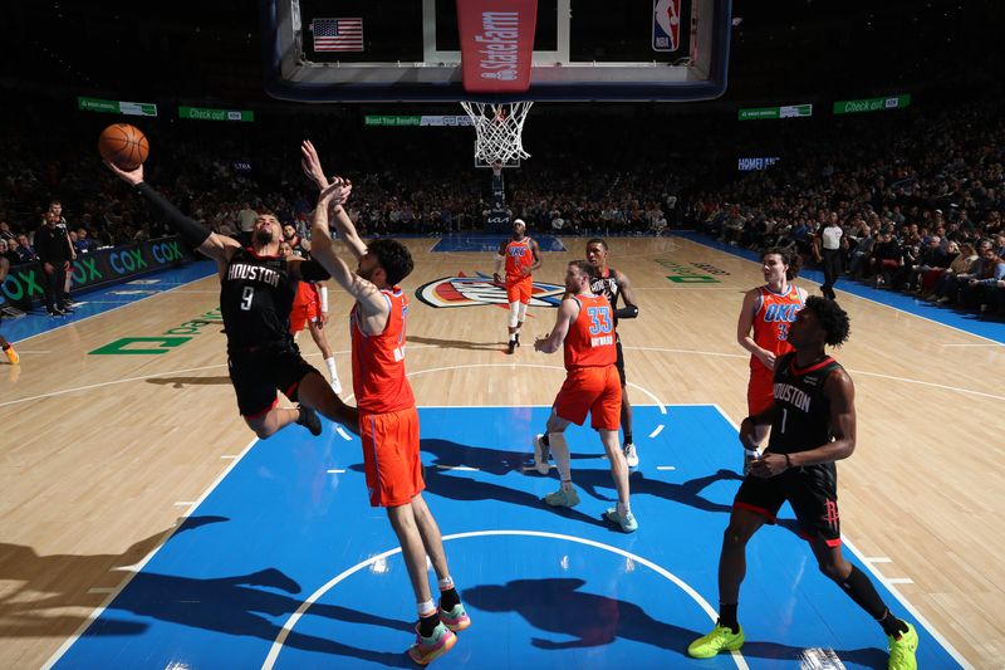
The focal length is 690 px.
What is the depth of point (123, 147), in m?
4.316
